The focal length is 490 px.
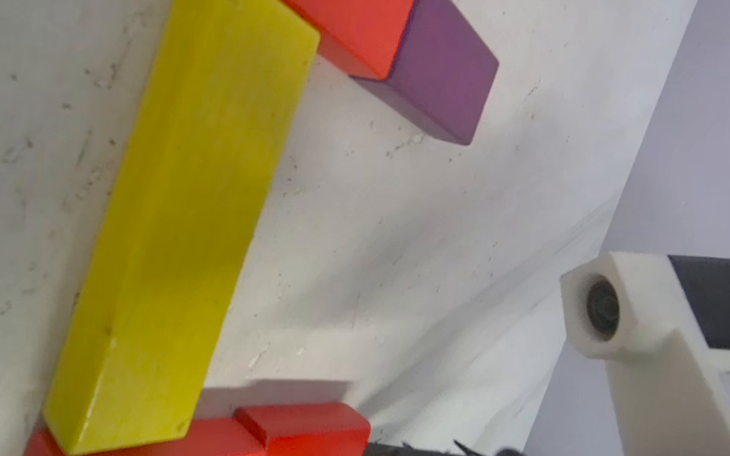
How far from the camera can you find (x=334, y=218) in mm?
154

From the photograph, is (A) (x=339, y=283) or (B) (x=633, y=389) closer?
(A) (x=339, y=283)

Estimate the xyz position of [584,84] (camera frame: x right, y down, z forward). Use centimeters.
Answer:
(11.7, -7.7, 31.0)

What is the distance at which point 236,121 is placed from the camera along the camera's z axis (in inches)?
3.63

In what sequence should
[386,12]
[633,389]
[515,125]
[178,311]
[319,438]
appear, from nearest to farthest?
[178,311]
[386,12]
[319,438]
[633,389]
[515,125]

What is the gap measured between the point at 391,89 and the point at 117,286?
86 millimetres

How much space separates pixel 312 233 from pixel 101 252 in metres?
0.070

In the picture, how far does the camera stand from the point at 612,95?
366 millimetres

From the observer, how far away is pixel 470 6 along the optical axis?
18.2 centimetres

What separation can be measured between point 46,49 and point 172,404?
0.071 m

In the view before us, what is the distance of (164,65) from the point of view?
0.085m

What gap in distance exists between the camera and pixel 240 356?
138 mm

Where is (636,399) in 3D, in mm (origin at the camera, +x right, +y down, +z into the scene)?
(90, 55, 204)

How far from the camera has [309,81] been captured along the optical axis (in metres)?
0.127

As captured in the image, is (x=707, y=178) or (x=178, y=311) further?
(x=707, y=178)

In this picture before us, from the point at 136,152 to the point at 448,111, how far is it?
0.336 ft

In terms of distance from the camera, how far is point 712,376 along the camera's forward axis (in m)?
0.183

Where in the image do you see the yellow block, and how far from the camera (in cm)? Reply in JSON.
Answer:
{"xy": [179, 213], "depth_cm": 8.8}
